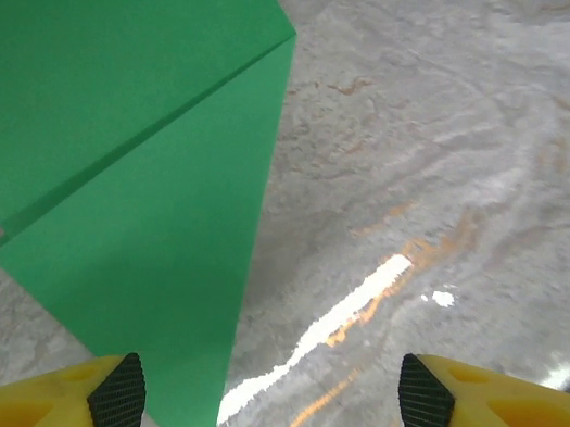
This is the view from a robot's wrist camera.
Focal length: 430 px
Prompt: In this picture, how far from the camera is the surface at [73, 175]? Measure in centimeters. A rough figure will do.
Response: Roughly 12 cm.

Prompt: What's the depth to the surface at [349, 365]? Measure in centimeters. A rough figure will do.
Response: Roughly 15 cm.

Prompt: Which one is closer up, the surface at [481, 283] or the surface at [111, 141]?
Response: The surface at [111, 141].

Prompt: Looking at this photo, is the surface at [566, 97] or the surface at [513, 398] farther from where the picture was taken?
Response: The surface at [566, 97].

Prompt: Tell me how far it is between the surface at [513, 398] and the surface at [73, 175]. Measure in centimeters. A rough figure will do.
Response: Roughly 12 cm.

Prompt: Say how far the surface at [481, 283] is from the surface at [349, 365]. Measure in centimeters. A rough figure will do.
Response: Roughly 6 cm.

Prompt: Tell me the distance between the surface at [111, 141] and the surface at [320, 191]. Measure in centimeters. A rough figure will do.
Response: Roughly 7 cm.

Prompt: depth of the surface at [320, 191]
Measure in centimeters. A rough figure will do.
Response: Roughly 15 cm.

